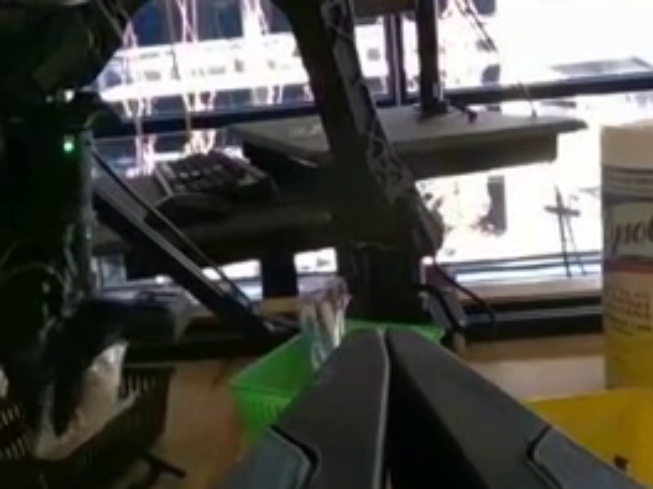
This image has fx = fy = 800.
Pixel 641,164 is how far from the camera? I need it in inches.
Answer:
Its depth is about 22.3 in.
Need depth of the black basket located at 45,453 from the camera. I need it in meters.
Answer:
Roughly 0.521 m from the viewpoint.
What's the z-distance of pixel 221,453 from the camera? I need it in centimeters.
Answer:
That's 59.3 cm.
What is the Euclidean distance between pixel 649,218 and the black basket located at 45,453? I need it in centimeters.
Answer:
My estimate is 44.1 cm.
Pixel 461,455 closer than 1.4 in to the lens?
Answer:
Nope
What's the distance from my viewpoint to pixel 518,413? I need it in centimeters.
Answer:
Roughly 7.9 cm.
